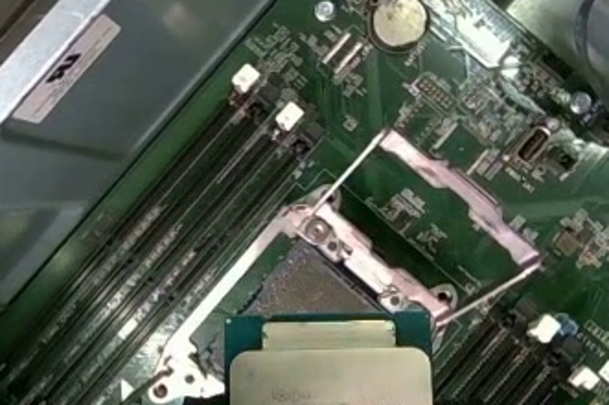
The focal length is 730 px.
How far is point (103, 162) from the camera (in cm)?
24.9
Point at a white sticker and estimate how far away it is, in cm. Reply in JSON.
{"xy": [41, 111], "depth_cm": 16.8}
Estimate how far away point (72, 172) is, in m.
0.229
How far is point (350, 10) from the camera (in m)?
0.275
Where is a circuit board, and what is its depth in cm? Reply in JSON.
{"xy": [359, 113], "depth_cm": 27.2}
